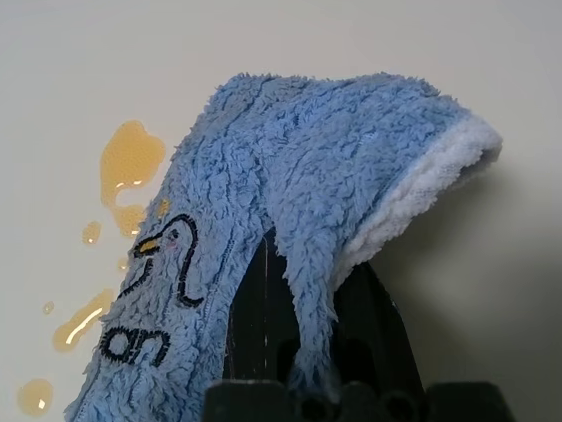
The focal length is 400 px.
the spot at pixel column 34, row 394 camera range:
14.0 cm
the spot at pixel column 180, row 396 distance from viewpoint:
9.1 cm
the spot at pixel column 376, row 110 depth (from camera):
9.8 cm
